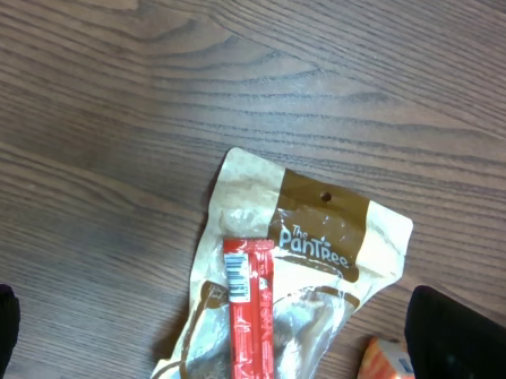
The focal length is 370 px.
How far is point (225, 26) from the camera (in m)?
0.25
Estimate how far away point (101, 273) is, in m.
0.27
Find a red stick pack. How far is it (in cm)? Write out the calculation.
Location: (247, 252)
Endpoints: (230, 308), (272, 308)
Apparent size = 272 - 230 = 42 px
Actual size ≈ 2.8 cm
Distance = focal length · actual size / apparent size = 370 · 2.8 / 42 = 24.7 cm
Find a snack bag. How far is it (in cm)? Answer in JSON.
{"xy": [340, 237], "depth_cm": 25.7}
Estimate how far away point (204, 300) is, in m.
0.27
